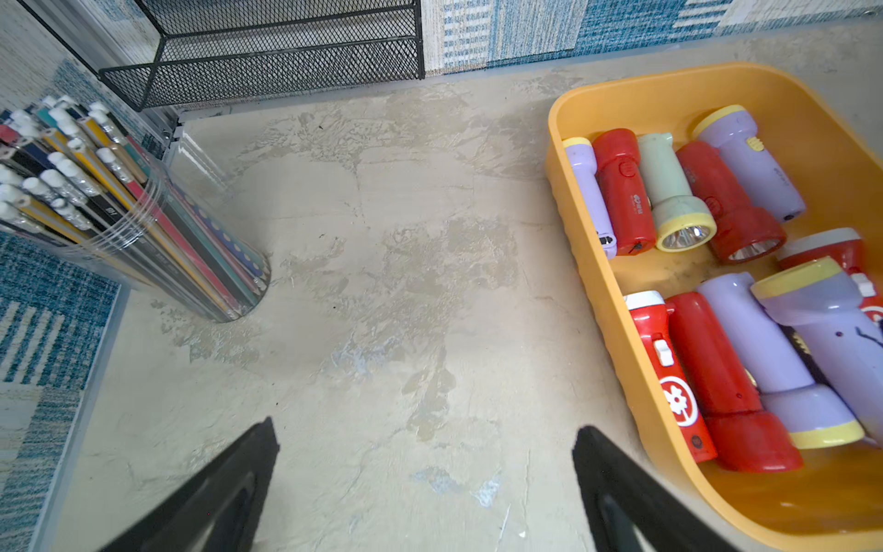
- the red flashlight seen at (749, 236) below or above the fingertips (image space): Above
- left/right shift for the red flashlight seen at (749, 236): Right 27.9 centimeters
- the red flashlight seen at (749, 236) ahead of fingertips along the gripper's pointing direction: 18.7 centimeters
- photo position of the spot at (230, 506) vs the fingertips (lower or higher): Lower
